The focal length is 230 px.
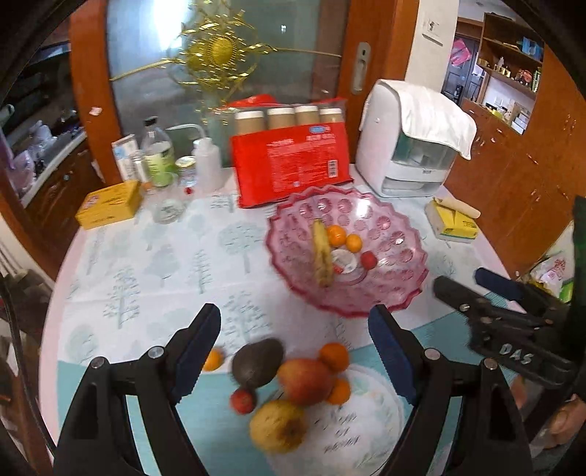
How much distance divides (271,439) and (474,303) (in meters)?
0.23

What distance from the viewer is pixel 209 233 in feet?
1.39

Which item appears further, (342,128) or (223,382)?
(342,128)

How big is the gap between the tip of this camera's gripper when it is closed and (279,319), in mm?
210

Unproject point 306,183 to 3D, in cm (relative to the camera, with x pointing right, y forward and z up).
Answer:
(3.1, 47.6, 14.0)

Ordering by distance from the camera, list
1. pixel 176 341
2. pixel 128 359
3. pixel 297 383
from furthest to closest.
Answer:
pixel 128 359
pixel 297 383
pixel 176 341

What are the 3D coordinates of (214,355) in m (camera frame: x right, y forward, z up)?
(-0.102, 0.260, -0.141)

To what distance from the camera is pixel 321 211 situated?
0.43m

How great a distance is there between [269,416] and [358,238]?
0.32m

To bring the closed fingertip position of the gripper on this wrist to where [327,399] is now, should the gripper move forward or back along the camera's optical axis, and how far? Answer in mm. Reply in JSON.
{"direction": "forward", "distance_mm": 102}

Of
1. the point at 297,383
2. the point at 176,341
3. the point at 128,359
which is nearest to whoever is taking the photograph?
the point at 176,341

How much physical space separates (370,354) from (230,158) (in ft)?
1.91

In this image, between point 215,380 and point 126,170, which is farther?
point 126,170

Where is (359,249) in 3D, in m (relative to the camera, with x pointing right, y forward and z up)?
(0.124, 0.399, -0.002)

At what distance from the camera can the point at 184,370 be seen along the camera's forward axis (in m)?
0.07

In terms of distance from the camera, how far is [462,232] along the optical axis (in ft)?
1.44

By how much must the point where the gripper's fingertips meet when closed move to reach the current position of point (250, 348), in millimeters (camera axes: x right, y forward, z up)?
(-50, 120, -87)

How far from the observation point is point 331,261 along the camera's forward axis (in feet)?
1.16

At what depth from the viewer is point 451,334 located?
314mm

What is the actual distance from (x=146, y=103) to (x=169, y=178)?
229 mm

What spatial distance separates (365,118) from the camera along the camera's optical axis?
1.571ft

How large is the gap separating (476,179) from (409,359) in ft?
7.19

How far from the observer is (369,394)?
0.26 m

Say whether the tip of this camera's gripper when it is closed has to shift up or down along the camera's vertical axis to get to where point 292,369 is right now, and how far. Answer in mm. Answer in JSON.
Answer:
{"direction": "down", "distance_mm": 103}

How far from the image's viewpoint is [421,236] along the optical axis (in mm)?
463

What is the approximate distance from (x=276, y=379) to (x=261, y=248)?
0.752 ft

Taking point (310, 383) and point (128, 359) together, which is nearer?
point (310, 383)
